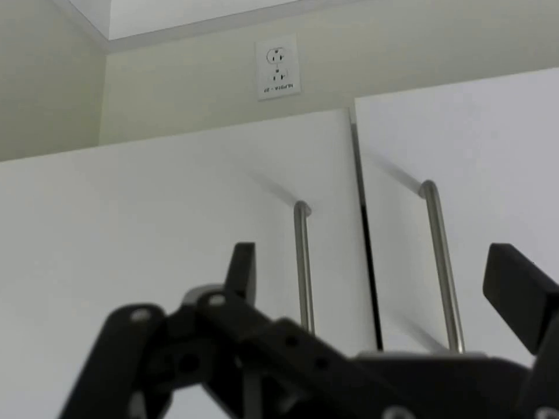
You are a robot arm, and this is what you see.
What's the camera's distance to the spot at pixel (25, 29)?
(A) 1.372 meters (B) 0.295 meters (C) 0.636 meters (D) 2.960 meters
C
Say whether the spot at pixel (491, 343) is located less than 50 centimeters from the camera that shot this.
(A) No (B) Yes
B
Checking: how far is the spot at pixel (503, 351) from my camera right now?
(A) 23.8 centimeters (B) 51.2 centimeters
A
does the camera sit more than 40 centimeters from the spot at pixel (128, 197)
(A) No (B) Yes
A
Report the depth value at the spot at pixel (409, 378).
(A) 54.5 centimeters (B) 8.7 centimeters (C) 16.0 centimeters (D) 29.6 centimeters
B
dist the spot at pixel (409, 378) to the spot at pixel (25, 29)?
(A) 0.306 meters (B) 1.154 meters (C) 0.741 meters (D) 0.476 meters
C
